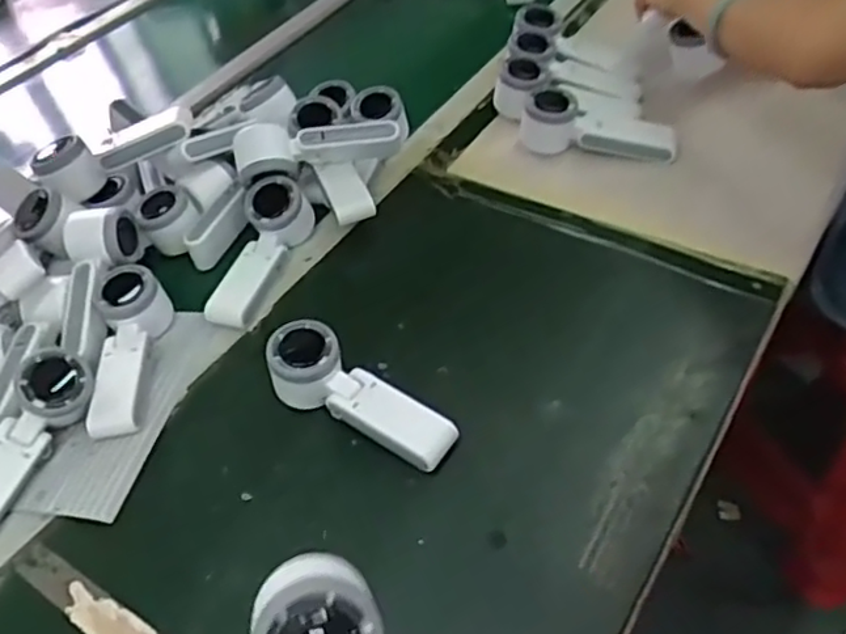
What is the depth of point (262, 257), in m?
0.719
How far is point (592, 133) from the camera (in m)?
0.776
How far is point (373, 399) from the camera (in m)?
0.594
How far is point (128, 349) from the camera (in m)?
0.650
